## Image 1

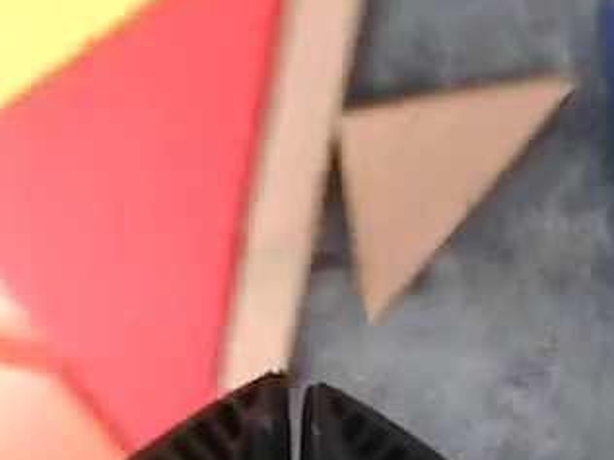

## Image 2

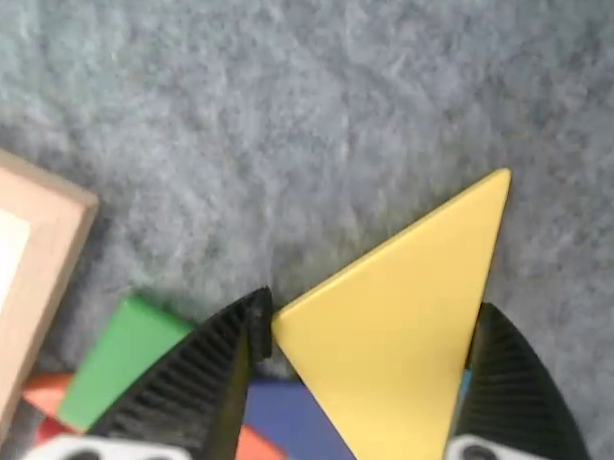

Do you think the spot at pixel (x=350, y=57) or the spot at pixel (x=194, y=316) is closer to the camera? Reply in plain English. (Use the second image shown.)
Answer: The spot at pixel (x=350, y=57) is in front.
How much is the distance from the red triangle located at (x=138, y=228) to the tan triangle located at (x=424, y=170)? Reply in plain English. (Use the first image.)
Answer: Best guess: 4.4 centimeters.
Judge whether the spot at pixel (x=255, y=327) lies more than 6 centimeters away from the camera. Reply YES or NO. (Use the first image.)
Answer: YES.
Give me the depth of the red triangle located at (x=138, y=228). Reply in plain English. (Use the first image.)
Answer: Around 13.6 centimeters.
